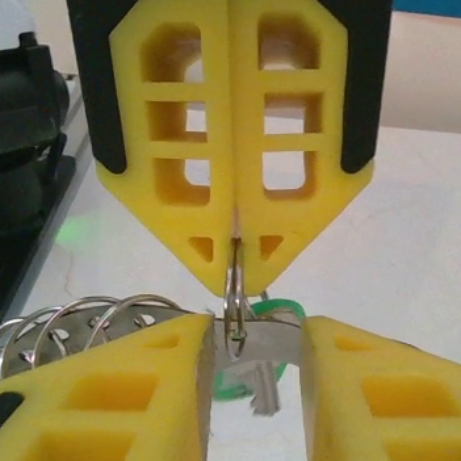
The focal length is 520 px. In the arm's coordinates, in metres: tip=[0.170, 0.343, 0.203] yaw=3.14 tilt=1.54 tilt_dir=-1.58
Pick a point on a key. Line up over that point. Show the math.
Key: pixel (256, 376)
Where the gripper would land: (252, 367)
Error right in the picture ≈ 0.003 m
Error up in the picture ≈ 0.008 m
Picture right, in the arm's axes = (cos(yaw), sin(yaw)) = (cos(3.14), sin(3.14)) = (-1.000, 0.002)
Picture up, in the arm's axes = (-sin(yaw), cos(yaw)) = (-0.002, -1.000)
Move = error right × picture right + error up × picture up = 0.003 × (-1.000, 0.002) + 0.008 × (-0.002, -1.000) = (-0.003, -0.008) m
Goal = tip + move = (0.170, 0.343) + (-0.003, -0.008) = (0.167, 0.335) m
Distance to move = √((-0.003)² + (-0.008)²) = 0.009 m
Lined up already (within 0.02 m)? 0.009 < 0.02, so yes
